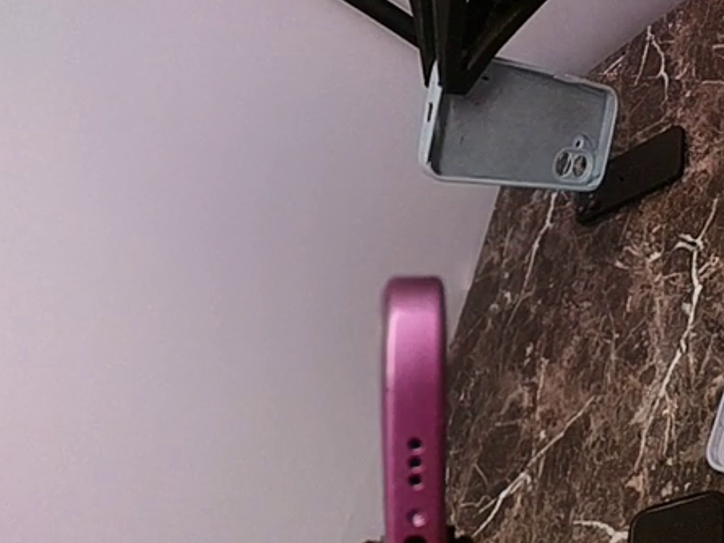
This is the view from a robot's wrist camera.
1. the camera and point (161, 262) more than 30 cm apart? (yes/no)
Yes
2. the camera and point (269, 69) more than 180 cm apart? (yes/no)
No
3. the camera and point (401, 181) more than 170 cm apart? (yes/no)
No
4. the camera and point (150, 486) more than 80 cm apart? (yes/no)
No
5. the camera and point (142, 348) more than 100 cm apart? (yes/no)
No
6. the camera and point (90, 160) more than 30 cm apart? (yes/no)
Yes
